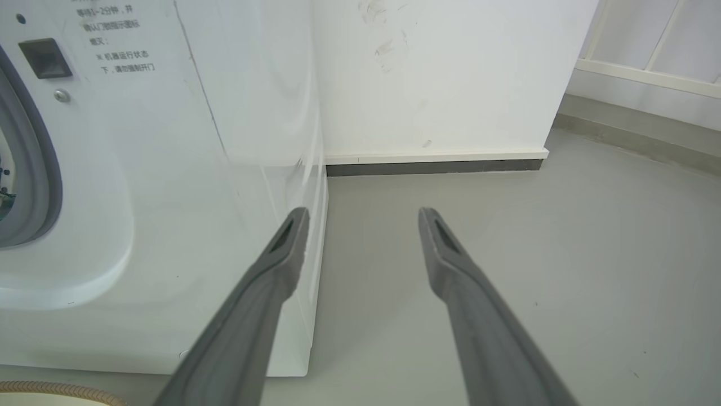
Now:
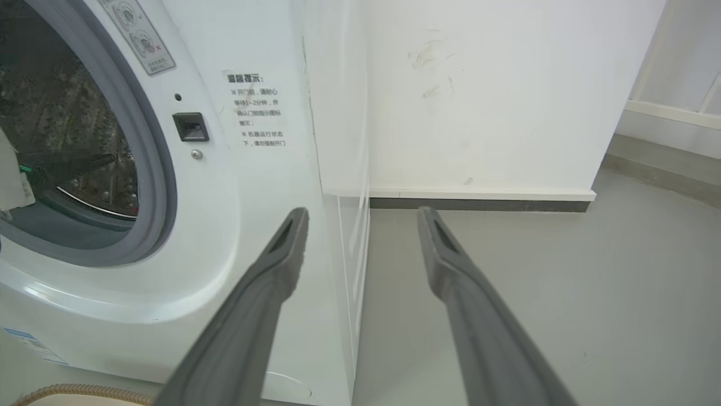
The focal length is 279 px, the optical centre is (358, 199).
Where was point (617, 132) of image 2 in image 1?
[568, 92]
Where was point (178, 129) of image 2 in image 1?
[31, 63]
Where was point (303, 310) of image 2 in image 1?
[231, 280]
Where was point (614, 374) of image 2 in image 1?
[564, 320]
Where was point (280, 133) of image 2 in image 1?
[145, 53]
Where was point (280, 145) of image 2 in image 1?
[148, 70]
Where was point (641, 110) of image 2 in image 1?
[592, 68]
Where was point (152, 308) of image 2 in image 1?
[64, 293]
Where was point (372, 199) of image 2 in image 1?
[328, 167]
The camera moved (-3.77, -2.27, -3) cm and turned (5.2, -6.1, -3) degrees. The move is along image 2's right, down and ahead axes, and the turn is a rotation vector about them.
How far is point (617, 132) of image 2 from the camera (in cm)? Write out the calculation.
In image 1: (568, 92)
Lens distortion: too large to triangulate
Depth ≈ 117.6 cm
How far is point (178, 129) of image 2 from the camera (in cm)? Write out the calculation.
In image 1: (31, 63)
Lens distortion: too large to triangulate
Depth ≈ 21.1 cm
